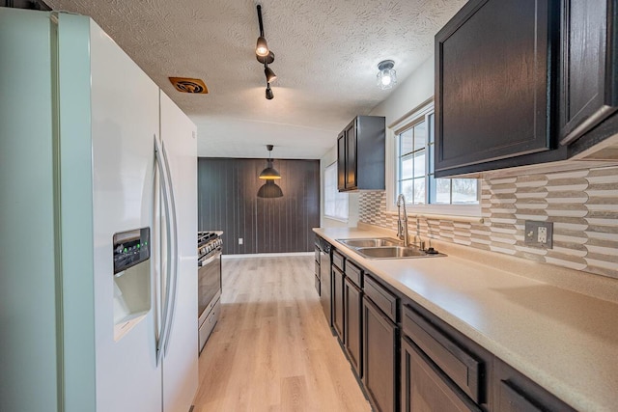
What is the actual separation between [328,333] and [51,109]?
2.46 meters

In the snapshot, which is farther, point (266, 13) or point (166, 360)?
point (266, 13)

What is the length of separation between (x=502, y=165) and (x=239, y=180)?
17.8ft

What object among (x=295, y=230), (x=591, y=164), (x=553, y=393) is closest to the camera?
(x=553, y=393)

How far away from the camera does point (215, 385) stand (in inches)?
67.1

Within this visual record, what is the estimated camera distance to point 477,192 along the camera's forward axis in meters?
1.52

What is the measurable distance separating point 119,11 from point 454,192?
2.34 m

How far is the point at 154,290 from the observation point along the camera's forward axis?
100cm

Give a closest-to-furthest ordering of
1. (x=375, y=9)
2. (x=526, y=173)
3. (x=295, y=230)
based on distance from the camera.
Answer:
(x=526, y=173)
(x=375, y=9)
(x=295, y=230)

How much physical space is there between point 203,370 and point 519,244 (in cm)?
220

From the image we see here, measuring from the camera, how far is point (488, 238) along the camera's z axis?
136cm

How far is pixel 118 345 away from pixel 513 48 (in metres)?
1.62

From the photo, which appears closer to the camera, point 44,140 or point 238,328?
point 44,140

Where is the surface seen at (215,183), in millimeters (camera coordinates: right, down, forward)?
(-2170, -517, 5715)

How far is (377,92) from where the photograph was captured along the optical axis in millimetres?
2398

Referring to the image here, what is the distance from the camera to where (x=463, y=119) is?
105 cm

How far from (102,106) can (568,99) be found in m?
1.29

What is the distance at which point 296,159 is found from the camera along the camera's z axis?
5.95m

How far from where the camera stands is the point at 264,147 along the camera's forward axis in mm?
4707

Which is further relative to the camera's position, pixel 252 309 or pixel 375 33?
pixel 252 309

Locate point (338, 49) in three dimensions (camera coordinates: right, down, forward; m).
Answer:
(0.20, -1.08, 1.69)

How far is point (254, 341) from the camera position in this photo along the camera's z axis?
226 centimetres

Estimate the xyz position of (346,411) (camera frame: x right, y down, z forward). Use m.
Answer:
(0.23, 1.25, 1.49)
